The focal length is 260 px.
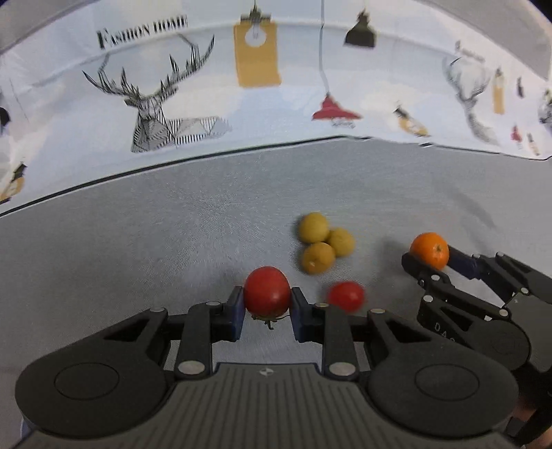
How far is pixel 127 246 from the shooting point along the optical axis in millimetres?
203

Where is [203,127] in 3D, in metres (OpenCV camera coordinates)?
(-0.078, -0.121, 0.278)

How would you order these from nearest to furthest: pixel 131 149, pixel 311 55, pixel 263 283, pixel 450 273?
1. pixel 263 283
2. pixel 450 273
3. pixel 131 149
4. pixel 311 55

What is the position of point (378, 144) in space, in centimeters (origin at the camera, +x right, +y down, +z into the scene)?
(13.9, -11.0, 29.4)

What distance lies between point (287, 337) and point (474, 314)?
13.7 centimetres

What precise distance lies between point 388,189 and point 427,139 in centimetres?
15.4

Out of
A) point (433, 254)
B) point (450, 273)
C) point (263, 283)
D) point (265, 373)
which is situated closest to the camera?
point (265, 373)

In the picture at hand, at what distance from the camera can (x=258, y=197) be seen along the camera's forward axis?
24.0cm

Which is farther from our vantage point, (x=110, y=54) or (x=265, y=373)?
(x=110, y=54)

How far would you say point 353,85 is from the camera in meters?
0.33

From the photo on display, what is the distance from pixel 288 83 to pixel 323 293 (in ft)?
0.92

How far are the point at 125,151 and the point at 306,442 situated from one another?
307 mm

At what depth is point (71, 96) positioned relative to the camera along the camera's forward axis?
245 millimetres

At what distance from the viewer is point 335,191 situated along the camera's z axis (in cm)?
25.1

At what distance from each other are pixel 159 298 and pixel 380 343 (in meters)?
0.17

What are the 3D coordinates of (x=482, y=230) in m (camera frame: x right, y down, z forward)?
(0.277, 0.000, 0.248)

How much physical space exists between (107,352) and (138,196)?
0.20 meters

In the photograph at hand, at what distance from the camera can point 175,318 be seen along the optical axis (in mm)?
94

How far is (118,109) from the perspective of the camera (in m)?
0.28

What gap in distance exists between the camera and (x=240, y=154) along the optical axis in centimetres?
26.2

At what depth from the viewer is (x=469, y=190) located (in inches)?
11.00

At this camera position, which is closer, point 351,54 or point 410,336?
point 410,336

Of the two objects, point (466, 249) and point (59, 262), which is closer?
point (59, 262)
